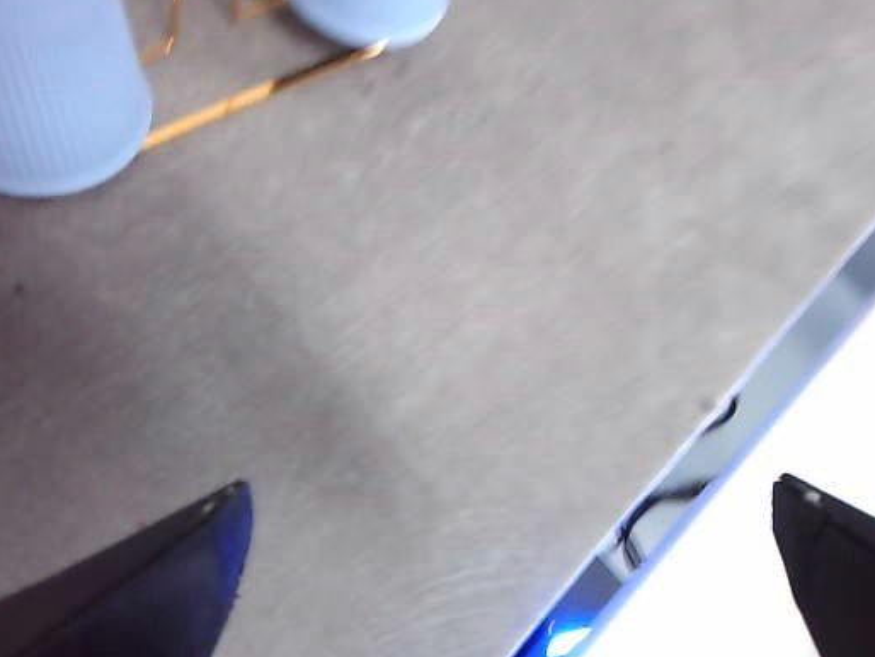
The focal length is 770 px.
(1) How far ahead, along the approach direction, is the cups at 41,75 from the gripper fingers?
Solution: 5.9 inches.
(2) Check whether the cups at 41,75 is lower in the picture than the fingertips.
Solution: No.
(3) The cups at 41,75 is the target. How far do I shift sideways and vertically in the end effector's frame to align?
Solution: Left by 6.0 inches, up by 2.6 inches.
